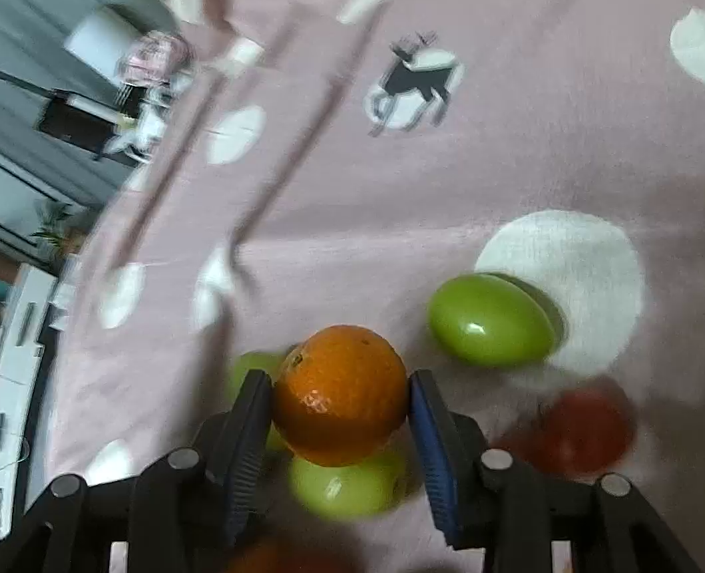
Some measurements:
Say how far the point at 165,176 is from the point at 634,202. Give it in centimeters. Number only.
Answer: 42.3
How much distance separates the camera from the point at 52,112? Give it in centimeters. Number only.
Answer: 94.7
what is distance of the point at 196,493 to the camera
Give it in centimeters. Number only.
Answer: 7.1
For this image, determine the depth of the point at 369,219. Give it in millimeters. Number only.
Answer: 192
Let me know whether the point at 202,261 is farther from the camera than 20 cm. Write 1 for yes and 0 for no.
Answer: 1
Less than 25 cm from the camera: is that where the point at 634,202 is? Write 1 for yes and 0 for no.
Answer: 1
